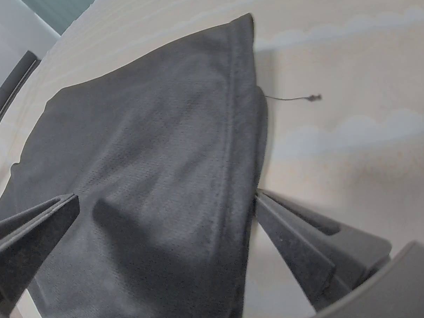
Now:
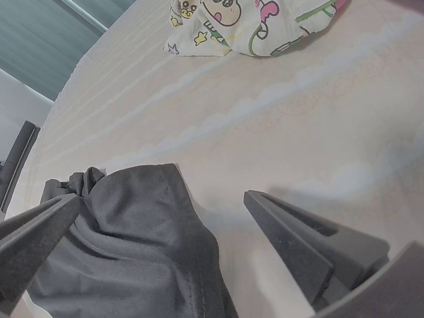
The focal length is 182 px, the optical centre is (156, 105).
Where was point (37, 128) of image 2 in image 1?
[38, 60]
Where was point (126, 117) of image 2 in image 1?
[220, 8]
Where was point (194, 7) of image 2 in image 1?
out of view
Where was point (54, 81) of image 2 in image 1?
[66, 14]
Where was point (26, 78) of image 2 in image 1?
[37, 7]
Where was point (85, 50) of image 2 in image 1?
out of view
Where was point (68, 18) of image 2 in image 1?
out of view
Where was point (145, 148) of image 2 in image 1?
[284, 33]
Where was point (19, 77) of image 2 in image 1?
[30, 3]
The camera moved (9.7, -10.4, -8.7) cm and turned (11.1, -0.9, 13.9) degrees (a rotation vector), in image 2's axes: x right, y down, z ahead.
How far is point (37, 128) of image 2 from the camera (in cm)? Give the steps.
In image 1: (38, 60)
Lens distortion: too large to triangulate
Estimated depth ≈ 220.5 cm
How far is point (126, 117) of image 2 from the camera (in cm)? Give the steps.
In image 1: (220, 8)
Lens distortion: too large to triangulate
Estimated depth ≈ 28.7 cm
